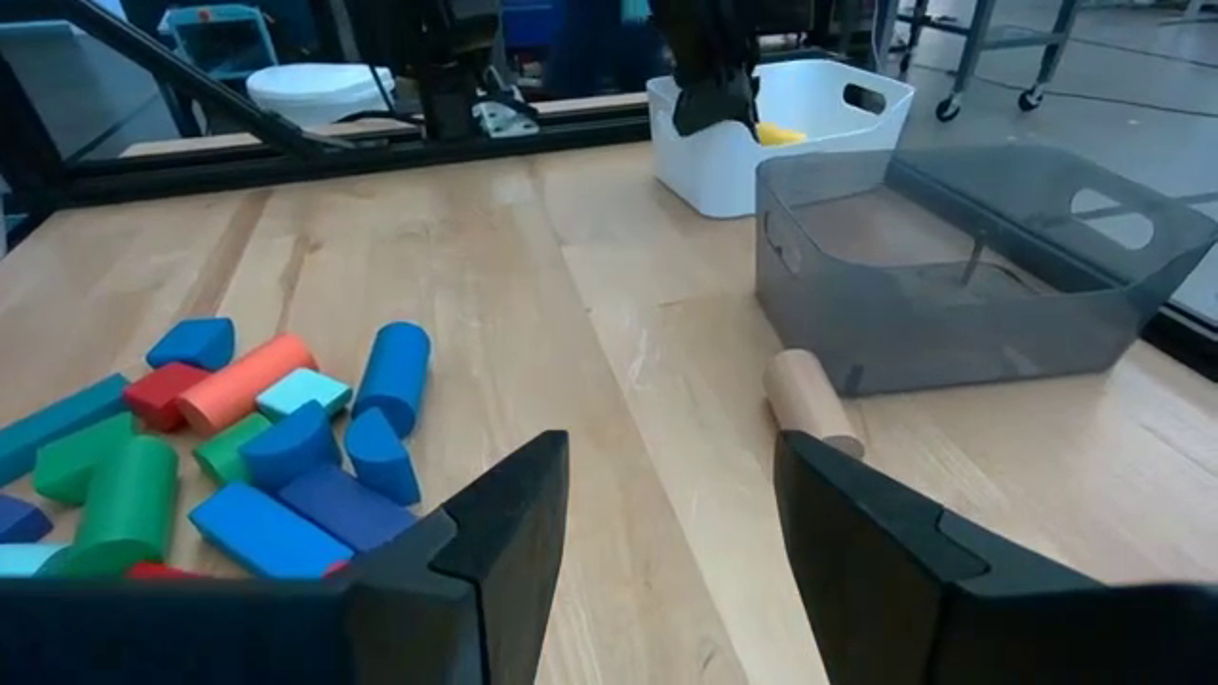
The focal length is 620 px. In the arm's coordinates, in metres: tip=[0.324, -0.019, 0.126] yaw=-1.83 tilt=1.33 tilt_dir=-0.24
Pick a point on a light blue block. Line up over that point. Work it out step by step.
Light blue block: at (307, 387)
Where the gripper would land: below the image
Error right in the image ≈ -0.176 m
Error up in the image ≈ 0.167 m
Image right, in the arm's axes = (cos(yaw), sin(yaw)) = (cos(-1.83), sin(-1.83)) = (-0.256, -0.967)
Image up, in the arm's axes = (-sin(yaw), cos(yaw)) = (0.967, -0.256)
Move = error right × image right + error up × image up = -0.176 × (-0.256, -0.967) + 0.167 × (0.967, -0.256) = (0.207, 0.127) m
Goal = tip + move = (0.324, -0.019) + (0.207, 0.127) = (0.531, 0.108) m
Distance to move = √(0.207² + 0.127²) = 0.243 m
Lined up before the move (within 0.02 m)? 0.243 ≥ 0.02, so no
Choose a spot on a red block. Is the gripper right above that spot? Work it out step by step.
Red block: at (149, 396)
Where the gripper would land: below the image
Error right in the image ≈ -0.252 m
Error up in the image ≈ 0.158 m
Image right, in the arm's axes = (cos(yaw), sin(yaw)) = (cos(-1.83), sin(-1.83)) = (-0.256, -0.967)
Image up, in the arm's axes = (-sin(yaw), cos(yaw)) = (0.967, -0.256)
Move = error right × image right + error up × image up = -0.252 × (-0.256, -0.967) + 0.158 × (0.967, -0.256) = (0.217, 0.203) m
Goal = tip + move = (0.324, -0.019) + (0.217, 0.203) = (0.541, 0.184) m
Distance to move = √(0.217² + 0.203²) = 0.297 m
Lined up (within 0.02 m)? 0.297 ≥ 0.02, so no
